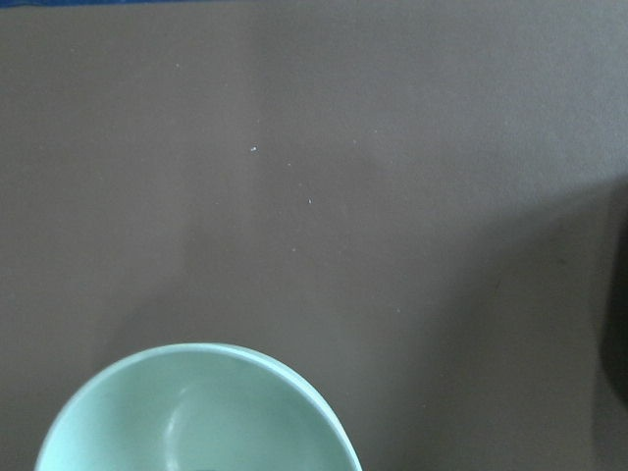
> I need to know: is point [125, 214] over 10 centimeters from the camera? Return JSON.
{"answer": true}
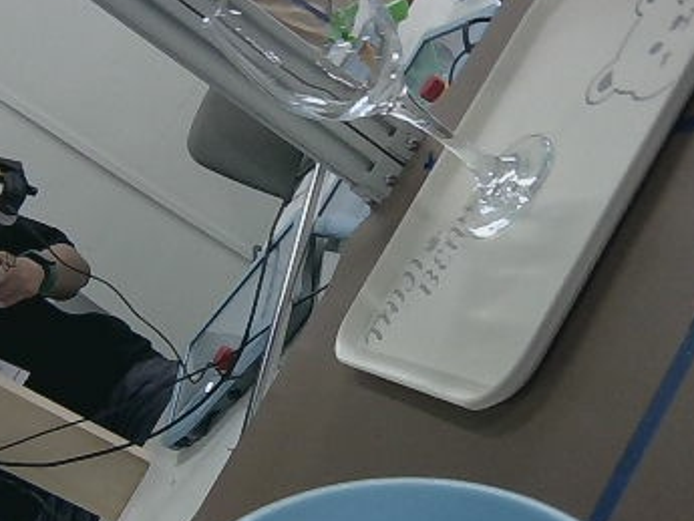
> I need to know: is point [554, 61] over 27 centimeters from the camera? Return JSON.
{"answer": true}
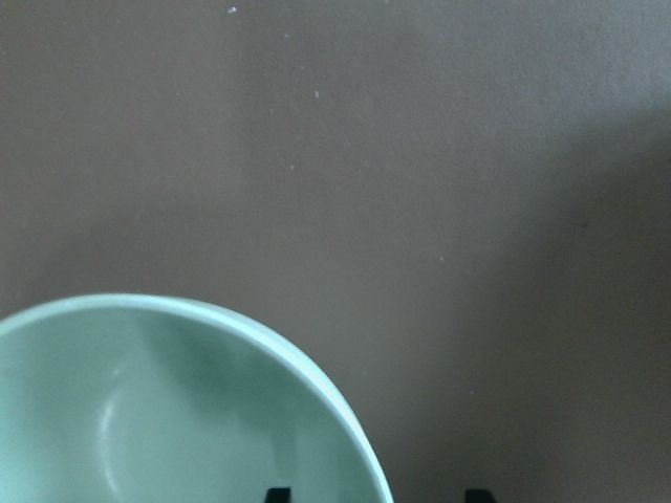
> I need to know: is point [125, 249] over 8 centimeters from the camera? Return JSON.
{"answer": true}
